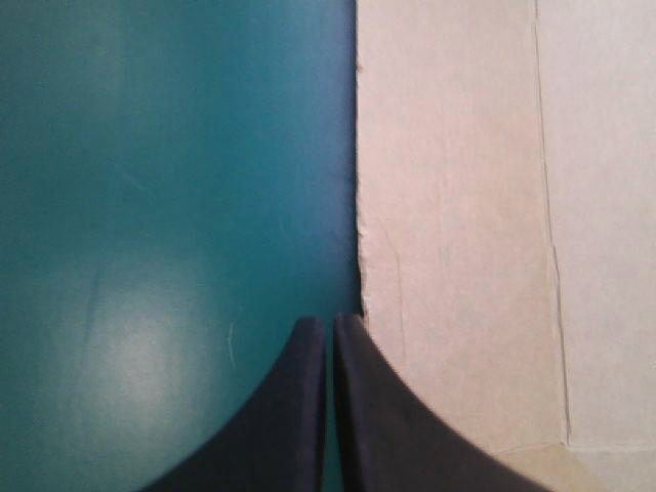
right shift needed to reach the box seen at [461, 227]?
Yep
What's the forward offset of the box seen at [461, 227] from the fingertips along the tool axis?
12.7 centimeters
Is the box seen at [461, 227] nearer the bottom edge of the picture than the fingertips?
Nope
